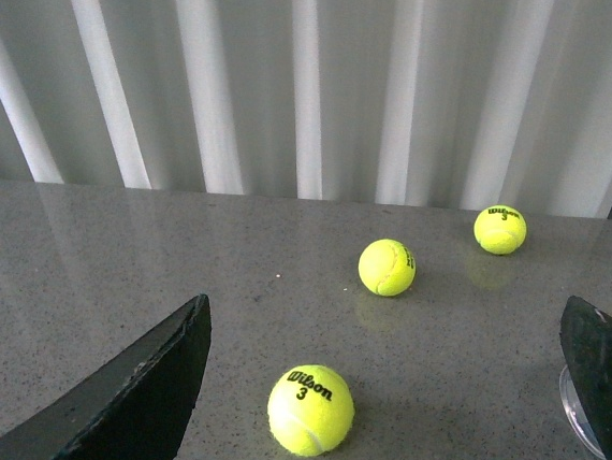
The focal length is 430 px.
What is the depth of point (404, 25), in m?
0.560
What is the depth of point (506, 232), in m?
0.571
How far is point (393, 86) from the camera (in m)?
0.607
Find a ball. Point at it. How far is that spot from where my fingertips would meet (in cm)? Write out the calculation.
Where the fingertips would meet: at (380, 313), depth ≈ 10.2 cm
Ball: at (311, 411), depth ≈ 31.5 cm
Ahead = object depth - fingertip depth = 31.5 - 10.2 = 21.3 cm
Right of the fingertips ≈ -3.2 cm
Down from the fingertips ≈ 11.7 cm
Distance = √(ahead² + right² + down²) = √(21.3² + (-3.2)² + 11.7²) = 24.5 cm
